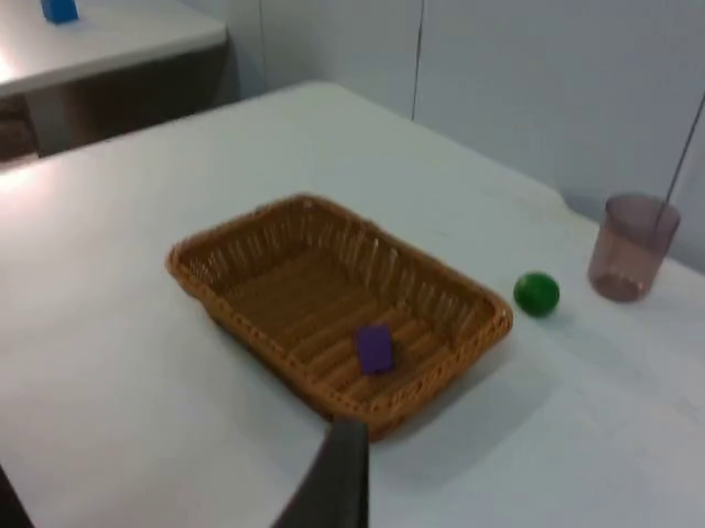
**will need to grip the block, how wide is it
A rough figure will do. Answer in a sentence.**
I'd say 32 millimeters.

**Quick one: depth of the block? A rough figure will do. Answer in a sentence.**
It's about 593 millimeters away.

